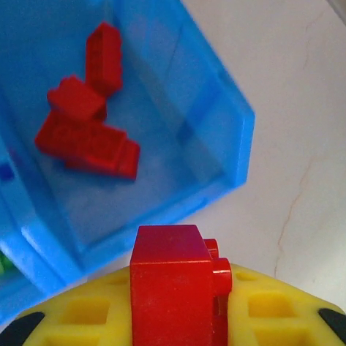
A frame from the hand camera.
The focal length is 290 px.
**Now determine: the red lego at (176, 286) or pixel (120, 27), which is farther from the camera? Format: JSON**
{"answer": "pixel (120, 27)"}

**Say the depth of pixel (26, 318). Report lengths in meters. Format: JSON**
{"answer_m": 0.062}

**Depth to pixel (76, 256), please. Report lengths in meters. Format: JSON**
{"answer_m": 0.187}

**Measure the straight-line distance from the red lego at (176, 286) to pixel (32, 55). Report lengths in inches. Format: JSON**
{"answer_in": 11.4}

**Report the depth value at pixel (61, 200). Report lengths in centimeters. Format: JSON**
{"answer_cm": 24.9}

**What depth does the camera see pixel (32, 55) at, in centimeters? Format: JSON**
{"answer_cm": 27.9}

